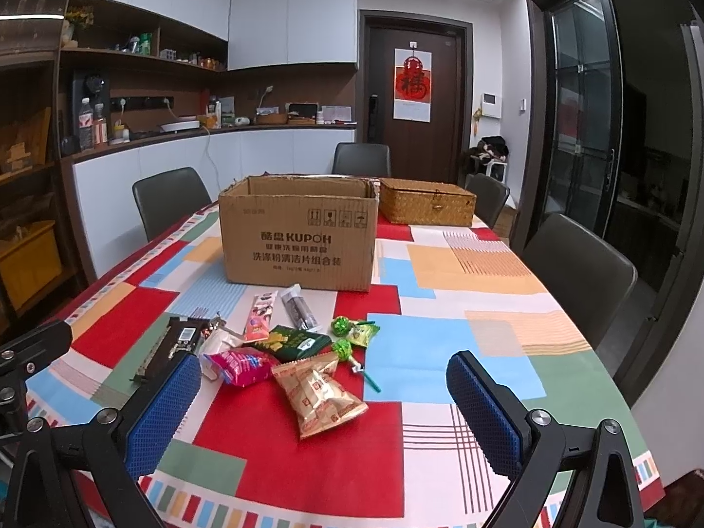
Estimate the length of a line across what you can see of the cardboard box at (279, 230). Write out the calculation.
True span ≈ 23.0 cm
Edge pixels: (221, 227), (375, 236)
Span in the image = √((375 − 221)² + (236 − 227)²) = 154 px
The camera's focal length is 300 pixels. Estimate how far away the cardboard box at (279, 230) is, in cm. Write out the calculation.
Depth = focal length × true span ÷ span in the image = 300 × 23.0 ÷ 154 = 44.8 cm
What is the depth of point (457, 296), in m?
0.458
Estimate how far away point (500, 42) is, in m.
1.737
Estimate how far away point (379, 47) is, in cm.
212.5
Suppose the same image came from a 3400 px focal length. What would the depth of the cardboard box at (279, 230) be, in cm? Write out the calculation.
Depth = focal length × true span ÷ span in the image = 3400 × 23.0 ÷ 154 = 507.8 cm
